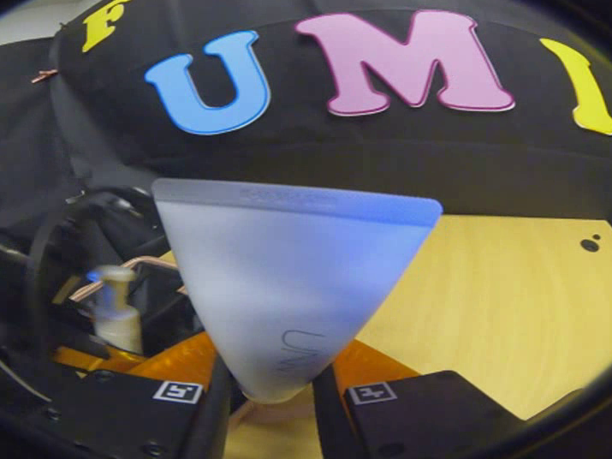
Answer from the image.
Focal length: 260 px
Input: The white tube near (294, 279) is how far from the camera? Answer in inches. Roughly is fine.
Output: 2 inches
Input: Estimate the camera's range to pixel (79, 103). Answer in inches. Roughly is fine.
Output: 17 inches
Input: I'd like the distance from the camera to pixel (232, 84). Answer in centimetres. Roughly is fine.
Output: 49 centimetres
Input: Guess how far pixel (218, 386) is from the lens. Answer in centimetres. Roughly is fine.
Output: 8 centimetres
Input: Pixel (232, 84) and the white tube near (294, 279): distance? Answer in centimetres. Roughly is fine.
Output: 60 centimetres
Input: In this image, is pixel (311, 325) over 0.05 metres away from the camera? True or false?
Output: true
